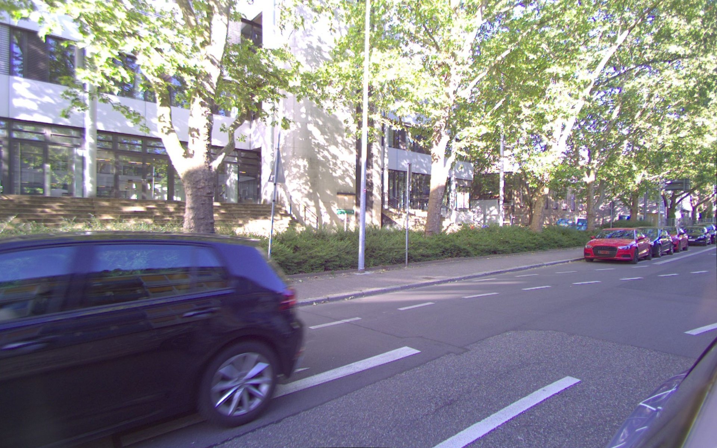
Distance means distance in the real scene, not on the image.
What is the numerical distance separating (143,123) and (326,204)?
408 inches

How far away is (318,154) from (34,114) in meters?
12.4

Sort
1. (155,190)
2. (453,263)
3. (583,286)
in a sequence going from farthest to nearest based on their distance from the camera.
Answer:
(155,190) > (453,263) > (583,286)

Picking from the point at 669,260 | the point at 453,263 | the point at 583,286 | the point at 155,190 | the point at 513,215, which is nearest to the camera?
the point at 583,286

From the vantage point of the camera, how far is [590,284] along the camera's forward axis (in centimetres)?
916

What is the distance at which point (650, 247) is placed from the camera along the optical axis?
15910 mm

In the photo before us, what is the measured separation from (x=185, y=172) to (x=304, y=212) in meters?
10.7

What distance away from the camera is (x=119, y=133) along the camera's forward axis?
18.1 metres

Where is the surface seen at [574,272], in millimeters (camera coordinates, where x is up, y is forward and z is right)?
(-1565, 11407, 6805)

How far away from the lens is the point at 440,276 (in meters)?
10.4

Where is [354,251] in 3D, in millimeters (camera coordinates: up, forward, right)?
(-916, 11224, 38)

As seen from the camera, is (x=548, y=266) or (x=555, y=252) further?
(x=555, y=252)

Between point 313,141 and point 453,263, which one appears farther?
point 313,141

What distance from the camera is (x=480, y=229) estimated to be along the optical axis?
17213mm

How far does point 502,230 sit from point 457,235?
3.07 metres

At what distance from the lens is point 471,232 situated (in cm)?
1620

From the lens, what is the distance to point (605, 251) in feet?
48.8

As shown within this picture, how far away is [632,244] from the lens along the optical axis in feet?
47.8

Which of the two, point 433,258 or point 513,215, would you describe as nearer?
point 433,258

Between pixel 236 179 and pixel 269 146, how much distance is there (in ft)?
17.5

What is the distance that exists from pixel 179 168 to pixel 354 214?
13.2m

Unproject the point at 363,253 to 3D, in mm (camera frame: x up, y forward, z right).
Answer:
(-934, 10542, 270)

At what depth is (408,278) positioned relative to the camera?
9827mm
